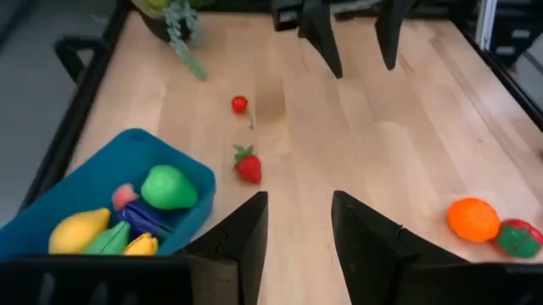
<question>If the two objects switched spots, which would shift left in the camera's view, the orange near <472, 216> or the small red fruit near <248, 162>?</question>
<answer>the orange</answer>
<question>If a tool sweeps the orange near <472, 216> rightward in the camera image, does the orange near <472, 216> get closer to the small red fruit near <248, 162>?</question>
<answer>no</answer>
